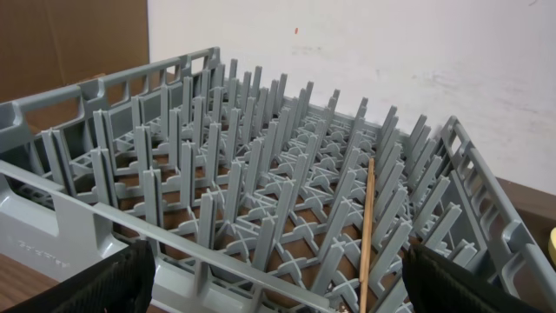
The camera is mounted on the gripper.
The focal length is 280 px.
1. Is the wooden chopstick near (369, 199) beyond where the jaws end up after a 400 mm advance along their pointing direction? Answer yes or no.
No
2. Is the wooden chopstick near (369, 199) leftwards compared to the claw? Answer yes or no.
No
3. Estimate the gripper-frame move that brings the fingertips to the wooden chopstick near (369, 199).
Right: 118 mm / down: 141 mm / forward: 238 mm
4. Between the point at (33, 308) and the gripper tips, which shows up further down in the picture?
The point at (33, 308)
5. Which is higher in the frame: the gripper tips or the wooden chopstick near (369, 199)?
The wooden chopstick near (369, 199)
